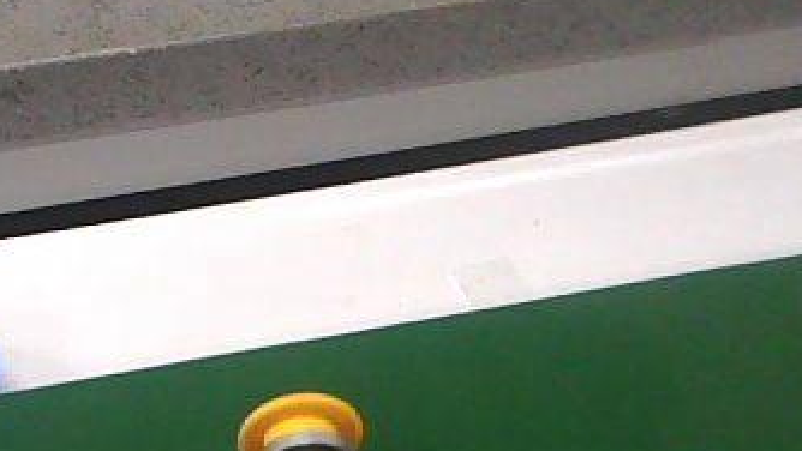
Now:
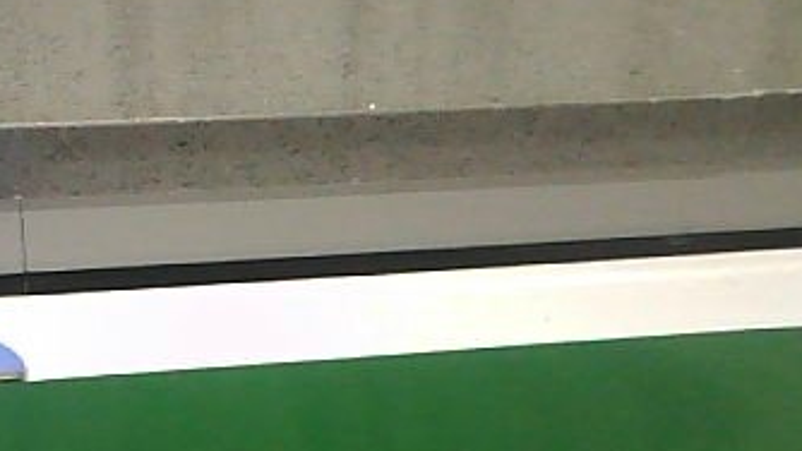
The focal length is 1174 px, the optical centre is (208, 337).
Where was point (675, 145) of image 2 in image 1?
[670, 18]
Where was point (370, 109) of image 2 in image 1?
[337, 16]
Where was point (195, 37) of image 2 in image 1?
out of view
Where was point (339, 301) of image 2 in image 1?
[318, 220]
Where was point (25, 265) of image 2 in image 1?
out of view
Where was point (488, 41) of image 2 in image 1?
out of view
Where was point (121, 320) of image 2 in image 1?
[89, 264]
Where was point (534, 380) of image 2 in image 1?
[528, 342]
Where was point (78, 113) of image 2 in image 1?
[18, 49]
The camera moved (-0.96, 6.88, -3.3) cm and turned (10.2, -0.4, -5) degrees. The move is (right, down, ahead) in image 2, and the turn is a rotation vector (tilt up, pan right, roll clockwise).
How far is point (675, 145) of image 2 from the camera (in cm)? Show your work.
Match in image 1: (670, 18)
Lens distortion: small
Corrected for the turn = (670, 18) rotated by (-10.2, 0.4, 5) degrees = (683, 274)
Disparity in y = 274 − 145 = 129 px
Pixels from centre = 274 − 337 = -63 px
Depth = (focal length × move down − pixels from centre × move ahead) / disparity = (1174 × 6.88 − (-63) × (-3.3)) / 129 = (8077.12 − 207.9) / 129 = 7869.22 / 129 = 61.0 cm
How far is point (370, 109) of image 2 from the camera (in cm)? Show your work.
Match in image 1: (337, 16)
Lens distortion: small
Corrected for the turn = (337, 16) rotated by (-10.2, 0.4, 5) degrees = (359, 244)
Disparity in y = 244 − 109 = 135 px
Pixels from centre = 244 − 337 = -93 px
Depth = (focal length × move down − pixels from centre × move ahead) / disparity = (1174 × 6.88 − (-93) × (-3.3)) / 135 = (8077.12 − 306.9) / 135 = 7770.22 / 135 = 57.6 cm
